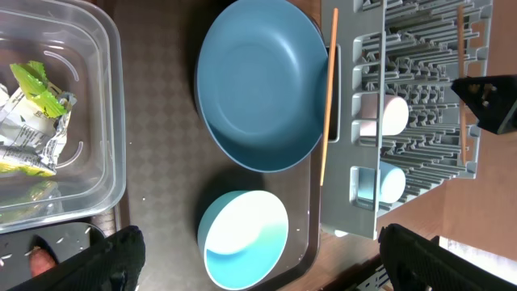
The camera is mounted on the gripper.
From the tips of the fingers, how far is it to the thin wooden chopstick at pixel (x=336, y=11)?
1: 66.8 centimeters
2: 34.1 centimeters
3: 17.4 centimeters
4: 8.9 centimeters
2

